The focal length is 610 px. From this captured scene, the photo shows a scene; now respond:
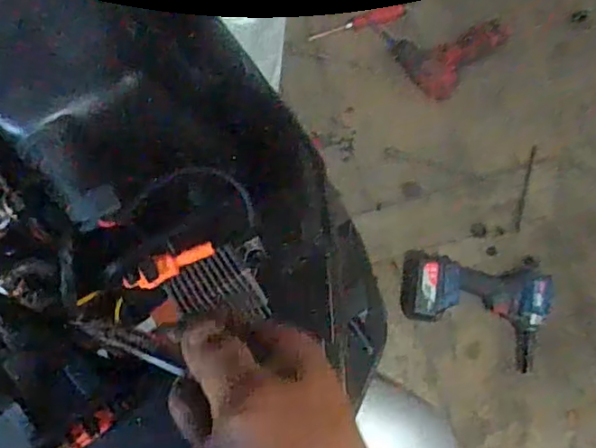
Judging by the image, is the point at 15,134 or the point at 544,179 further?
the point at 544,179

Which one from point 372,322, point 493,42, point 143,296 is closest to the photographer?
point 143,296

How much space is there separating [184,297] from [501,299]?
862 mm

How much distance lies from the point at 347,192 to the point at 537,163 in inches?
13.99

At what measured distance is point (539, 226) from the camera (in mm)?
1107

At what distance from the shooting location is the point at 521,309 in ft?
3.47

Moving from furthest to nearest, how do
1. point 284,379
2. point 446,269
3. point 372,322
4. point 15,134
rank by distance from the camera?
point 446,269 → point 372,322 → point 15,134 → point 284,379

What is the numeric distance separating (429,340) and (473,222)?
9.33 inches

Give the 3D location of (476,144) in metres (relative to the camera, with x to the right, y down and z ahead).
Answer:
(0.333, -0.149, 1.147)

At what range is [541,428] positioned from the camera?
104.7 cm

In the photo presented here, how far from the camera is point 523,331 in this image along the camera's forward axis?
1064 millimetres

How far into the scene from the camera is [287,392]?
0.822 feet

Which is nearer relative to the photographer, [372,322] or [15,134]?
[15,134]

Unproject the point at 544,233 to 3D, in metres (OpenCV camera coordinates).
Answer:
(0.442, 0.017, 1.102)

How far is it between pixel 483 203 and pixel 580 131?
21.4cm

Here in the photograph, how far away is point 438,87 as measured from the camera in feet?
3.78

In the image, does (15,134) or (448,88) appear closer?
(15,134)

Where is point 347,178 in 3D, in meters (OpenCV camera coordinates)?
(0.096, -0.089, 1.197)

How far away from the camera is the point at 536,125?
1.14 m

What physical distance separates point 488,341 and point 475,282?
0.11 meters

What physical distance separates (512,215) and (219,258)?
916 mm

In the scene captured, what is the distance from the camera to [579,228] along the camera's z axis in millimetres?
1078

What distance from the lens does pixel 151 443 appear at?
365 millimetres
